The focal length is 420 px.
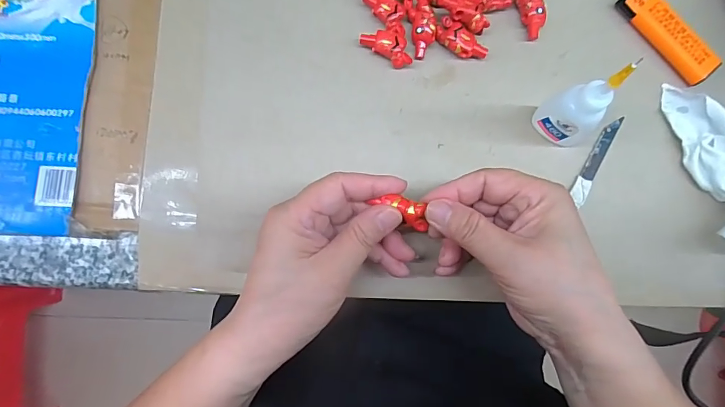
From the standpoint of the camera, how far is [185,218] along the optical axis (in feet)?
0.918

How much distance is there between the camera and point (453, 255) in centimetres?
24.5

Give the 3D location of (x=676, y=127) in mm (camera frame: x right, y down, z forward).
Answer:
(216, -53, 281)

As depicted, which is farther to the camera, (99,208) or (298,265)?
(99,208)

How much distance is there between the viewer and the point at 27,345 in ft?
3.128

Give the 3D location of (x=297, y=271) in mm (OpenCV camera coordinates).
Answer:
(-34, 36, 219)

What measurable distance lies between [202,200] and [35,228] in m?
0.106

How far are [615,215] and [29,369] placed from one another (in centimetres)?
119.5

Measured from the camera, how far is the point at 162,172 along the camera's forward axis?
0.925ft

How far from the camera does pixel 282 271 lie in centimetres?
22.1

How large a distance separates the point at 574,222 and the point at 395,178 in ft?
0.324

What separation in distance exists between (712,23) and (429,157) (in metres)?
0.242

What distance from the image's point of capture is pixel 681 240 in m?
0.281

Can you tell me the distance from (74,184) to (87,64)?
0.277ft

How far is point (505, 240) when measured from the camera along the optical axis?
0.697 feet

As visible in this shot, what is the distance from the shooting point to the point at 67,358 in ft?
3.375

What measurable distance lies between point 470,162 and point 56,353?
3.749 ft

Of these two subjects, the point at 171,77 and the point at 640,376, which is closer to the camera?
the point at 640,376

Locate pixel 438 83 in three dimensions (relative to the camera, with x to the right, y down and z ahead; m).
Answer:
(0.054, -0.085, 0.292)

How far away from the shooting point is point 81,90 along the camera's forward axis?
28.7 cm

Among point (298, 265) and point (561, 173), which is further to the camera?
point (561, 173)
